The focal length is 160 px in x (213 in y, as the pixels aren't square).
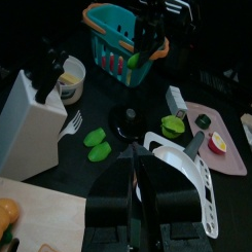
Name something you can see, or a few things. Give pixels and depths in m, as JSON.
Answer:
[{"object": "white knife block", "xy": [24, 106], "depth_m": 0.239}]

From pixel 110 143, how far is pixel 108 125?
5.0 centimetres

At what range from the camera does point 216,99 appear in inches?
26.68

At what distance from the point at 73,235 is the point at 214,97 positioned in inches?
27.21

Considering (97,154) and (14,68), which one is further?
(14,68)

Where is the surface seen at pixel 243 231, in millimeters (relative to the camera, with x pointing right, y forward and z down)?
(268, 367, 182)

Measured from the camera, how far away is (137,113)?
0.47 m

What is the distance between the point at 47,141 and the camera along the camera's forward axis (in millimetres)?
284

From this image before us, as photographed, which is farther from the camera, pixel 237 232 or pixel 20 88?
pixel 237 232

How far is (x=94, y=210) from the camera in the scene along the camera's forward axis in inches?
2.77

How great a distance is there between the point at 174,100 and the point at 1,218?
1.610 ft

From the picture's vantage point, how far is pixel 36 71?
0.25 metres

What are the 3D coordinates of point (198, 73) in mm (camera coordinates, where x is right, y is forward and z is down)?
(347, 763, -187)

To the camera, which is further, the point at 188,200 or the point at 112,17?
the point at 112,17

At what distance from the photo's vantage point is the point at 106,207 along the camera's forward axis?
0.07 metres

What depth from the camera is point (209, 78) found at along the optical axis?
765mm

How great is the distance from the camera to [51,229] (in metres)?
0.17
